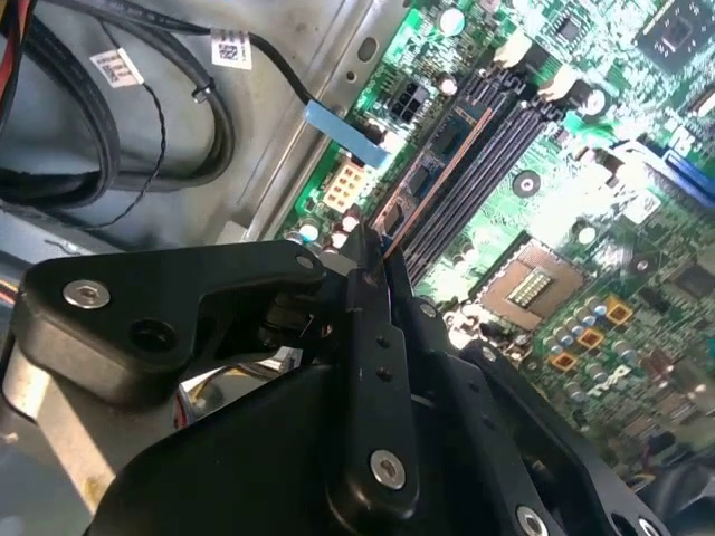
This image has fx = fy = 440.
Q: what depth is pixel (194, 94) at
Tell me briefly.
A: It's roughly 169 millimeters from the lens.
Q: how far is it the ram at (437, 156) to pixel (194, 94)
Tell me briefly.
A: roughly 97 millimeters
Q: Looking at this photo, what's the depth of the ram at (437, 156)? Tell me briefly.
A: About 176 millimeters from the camera.
